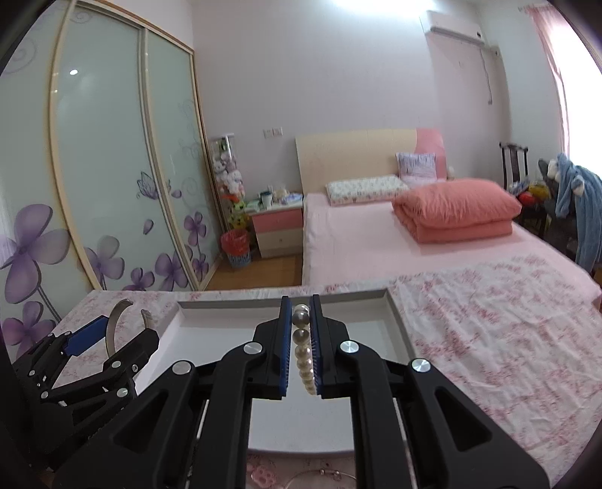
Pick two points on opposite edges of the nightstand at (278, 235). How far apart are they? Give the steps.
Physical size ~ 46.0 cm
Opposite edges: (274, 204), (281, 255)
Apparent size = sqrt((281 - 274)**2 + (255 - 204)**2) = 51 px
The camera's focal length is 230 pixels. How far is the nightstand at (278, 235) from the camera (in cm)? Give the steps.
Depth = focal length * physical size / apparent size = 230 * 46.0 / 51 = 207.5 cm
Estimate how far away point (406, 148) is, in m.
1.90
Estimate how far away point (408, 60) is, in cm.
157.4
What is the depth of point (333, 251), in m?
1.13
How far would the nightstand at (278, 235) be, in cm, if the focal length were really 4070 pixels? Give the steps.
Depth = focal length * physical size / apparent size = 4070 * 46.0 / 51 = 3671.0 cm
